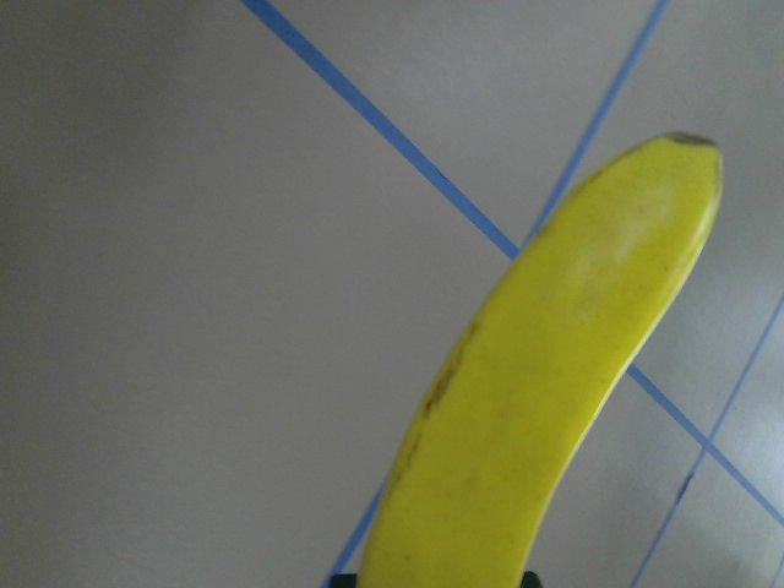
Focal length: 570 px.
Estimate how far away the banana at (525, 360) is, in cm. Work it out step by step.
True span: about 3.0 cm
Endpoints: (467, 328), (603, 402)
Span in the image = sqrt((603 - 467)^2 + (402 - 328)^2) = 155 px
Distance from the camera = focal length * true span / span in the image = 570 * 3.0 / 155 = 11.0 cm
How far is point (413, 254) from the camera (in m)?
0.369
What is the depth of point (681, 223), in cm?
11.1
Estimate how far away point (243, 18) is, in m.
0.278
